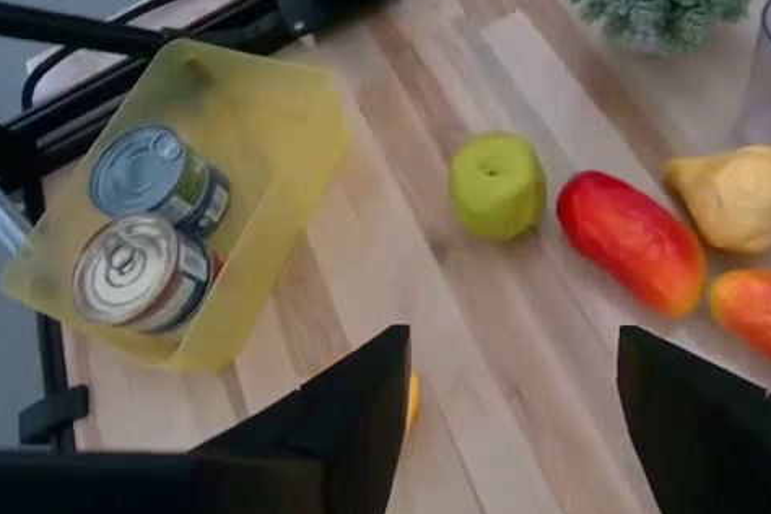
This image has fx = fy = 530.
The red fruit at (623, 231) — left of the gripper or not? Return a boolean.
False

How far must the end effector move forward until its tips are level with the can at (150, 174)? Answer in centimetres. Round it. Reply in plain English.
Depth-wise, along the approach, the can at (150, 174) lies in front of the fingers by 31 centimetres.

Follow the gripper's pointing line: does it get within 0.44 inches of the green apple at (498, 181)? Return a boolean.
False

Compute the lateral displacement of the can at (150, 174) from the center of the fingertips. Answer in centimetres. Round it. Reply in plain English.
The lateral move that lines the hand up with the can at (150, 174) is 26 centimetres to the left.

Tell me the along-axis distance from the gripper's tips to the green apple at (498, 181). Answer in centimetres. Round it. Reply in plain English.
Counting only the direction the gripper points, the green apple at (498, 181) is ahead of the jaw tips by 25 centimetres.

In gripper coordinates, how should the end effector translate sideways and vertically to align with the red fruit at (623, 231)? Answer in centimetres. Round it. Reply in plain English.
In the end effector's frame, pointing the fingers straight at the red fruit at (623, 231) calls for a shift of 9 centimetres to the right and 5 centimetres down.

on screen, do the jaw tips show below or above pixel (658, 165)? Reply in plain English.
The jaw tips appear below pixel (658, 165) in the 2D image.

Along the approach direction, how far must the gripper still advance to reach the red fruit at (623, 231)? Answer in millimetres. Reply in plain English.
In the pointing direction, the distance still to close between the jaws and the red fruit at (623, 231) is 226 millimetres.

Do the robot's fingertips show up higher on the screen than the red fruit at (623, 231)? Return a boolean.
False.

